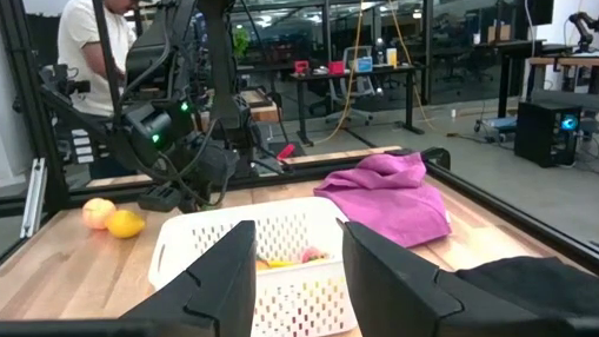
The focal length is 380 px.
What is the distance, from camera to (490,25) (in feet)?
13.570

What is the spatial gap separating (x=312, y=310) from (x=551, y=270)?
0.265m

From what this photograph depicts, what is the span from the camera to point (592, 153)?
137.57 inches

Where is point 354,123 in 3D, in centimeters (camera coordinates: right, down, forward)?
(64.6, -53.7, 462.0)

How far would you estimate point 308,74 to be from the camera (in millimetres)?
3730

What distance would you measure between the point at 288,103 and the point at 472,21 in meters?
2.136

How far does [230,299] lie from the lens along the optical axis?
6.4 centimetres

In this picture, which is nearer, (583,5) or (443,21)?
(583,5)

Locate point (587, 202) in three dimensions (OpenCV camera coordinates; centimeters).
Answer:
(185.2, 21.7, 258.1)

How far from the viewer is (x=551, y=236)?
50.0cm

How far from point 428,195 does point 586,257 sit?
205mm

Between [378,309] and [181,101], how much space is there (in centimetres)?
46.5

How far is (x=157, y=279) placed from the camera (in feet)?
1.026

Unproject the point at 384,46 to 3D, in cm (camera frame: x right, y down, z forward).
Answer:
(84.0, -121.9, 391.2)

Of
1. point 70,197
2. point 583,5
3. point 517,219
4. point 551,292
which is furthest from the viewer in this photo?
point 583,5

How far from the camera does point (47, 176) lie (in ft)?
2.260

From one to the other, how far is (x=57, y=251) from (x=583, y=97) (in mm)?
3816

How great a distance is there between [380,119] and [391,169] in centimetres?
406.9

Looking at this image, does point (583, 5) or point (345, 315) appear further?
point (583, 5)

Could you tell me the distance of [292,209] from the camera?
0.461m

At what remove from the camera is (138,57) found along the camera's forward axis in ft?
1.612

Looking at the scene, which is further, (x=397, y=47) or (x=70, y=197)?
(x=397, y=47)

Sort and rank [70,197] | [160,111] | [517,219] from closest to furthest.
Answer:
[160,111]
[517,219]
[70,197]
